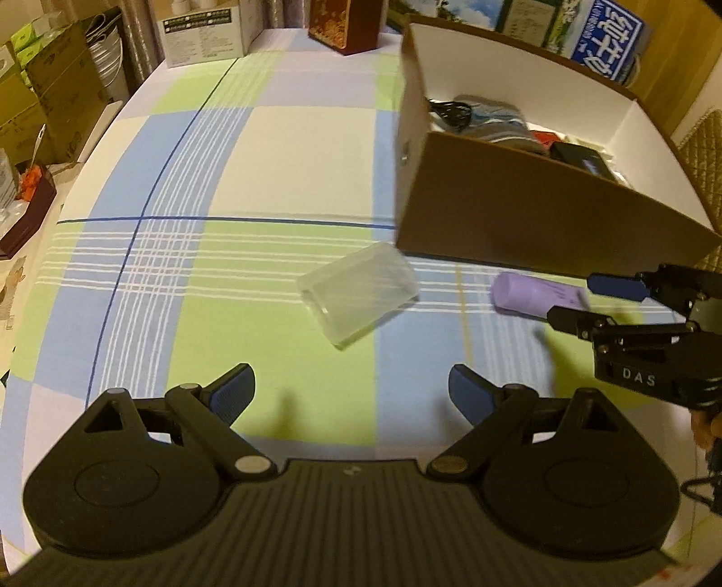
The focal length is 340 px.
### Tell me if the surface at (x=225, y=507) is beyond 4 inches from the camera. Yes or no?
no

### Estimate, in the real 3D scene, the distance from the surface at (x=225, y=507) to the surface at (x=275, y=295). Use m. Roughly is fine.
About 0.20 meters.

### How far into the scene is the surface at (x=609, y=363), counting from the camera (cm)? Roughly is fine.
About 14 centimeters.

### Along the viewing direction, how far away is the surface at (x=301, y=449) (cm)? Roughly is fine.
Roughly 19 centimeters from the viewpoint.

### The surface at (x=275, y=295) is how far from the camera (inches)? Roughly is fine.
10 inches from the camera.

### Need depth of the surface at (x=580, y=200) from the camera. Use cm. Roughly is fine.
18 centimeters or so.

